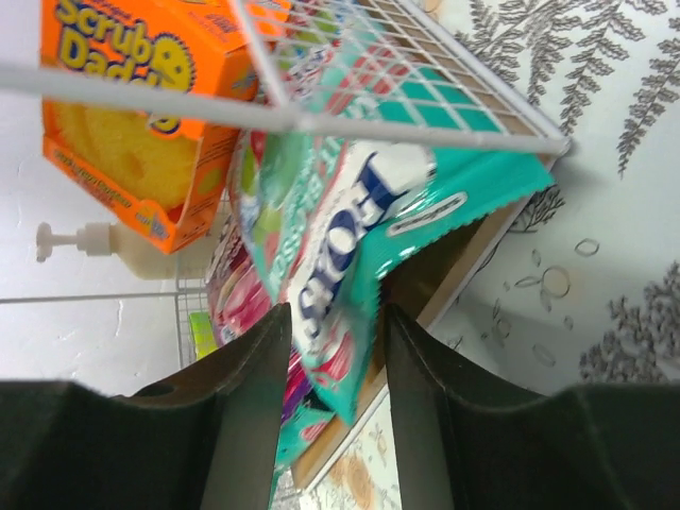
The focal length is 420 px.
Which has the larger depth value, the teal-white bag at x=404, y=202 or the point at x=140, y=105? The teal-white bag at x=404, y=202
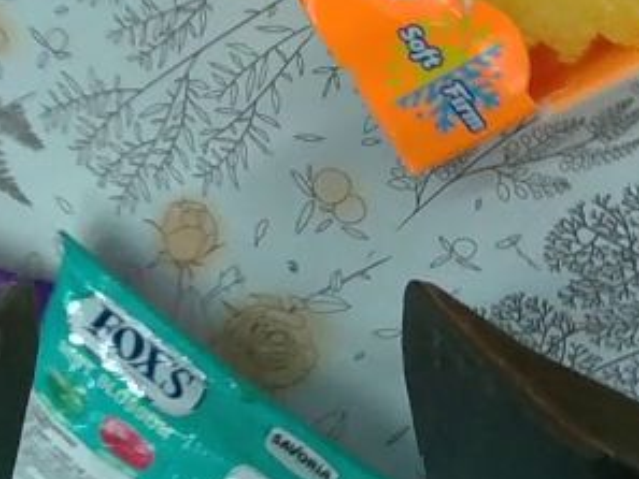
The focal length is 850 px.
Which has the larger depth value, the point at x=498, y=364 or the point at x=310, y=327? The point at x=310, y=327
